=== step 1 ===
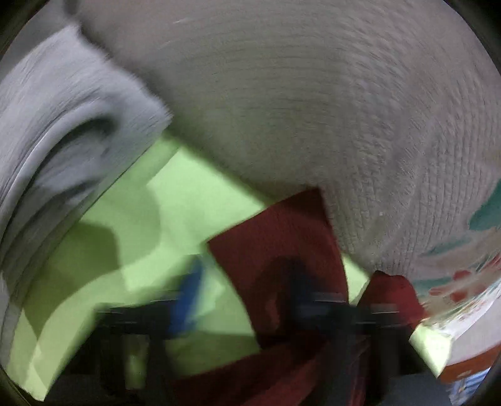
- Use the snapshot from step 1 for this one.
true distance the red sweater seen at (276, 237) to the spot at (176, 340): 9cm
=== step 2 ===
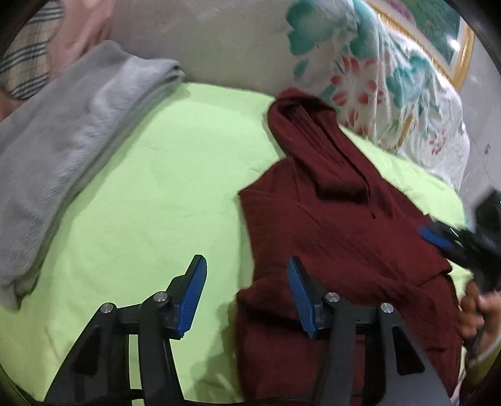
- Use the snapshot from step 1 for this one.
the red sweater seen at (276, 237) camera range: 12cm
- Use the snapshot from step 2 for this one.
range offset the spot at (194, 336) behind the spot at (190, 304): 5cm
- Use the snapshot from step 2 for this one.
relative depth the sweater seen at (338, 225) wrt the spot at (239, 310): 9cm
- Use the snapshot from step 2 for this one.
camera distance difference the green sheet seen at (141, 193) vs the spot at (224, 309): 5cm
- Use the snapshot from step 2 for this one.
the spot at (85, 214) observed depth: 17cm
